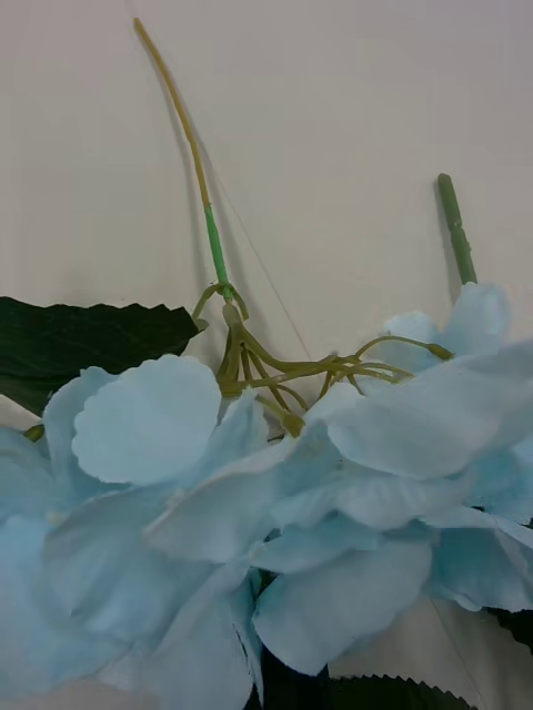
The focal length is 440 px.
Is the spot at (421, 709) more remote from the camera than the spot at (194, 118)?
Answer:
no
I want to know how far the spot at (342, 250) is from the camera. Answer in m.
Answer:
0.18
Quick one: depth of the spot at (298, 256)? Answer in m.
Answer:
0.18
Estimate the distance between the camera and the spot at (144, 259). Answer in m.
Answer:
0.17
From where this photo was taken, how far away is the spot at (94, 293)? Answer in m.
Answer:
0.17
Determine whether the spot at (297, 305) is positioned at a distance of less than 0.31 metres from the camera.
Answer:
yes
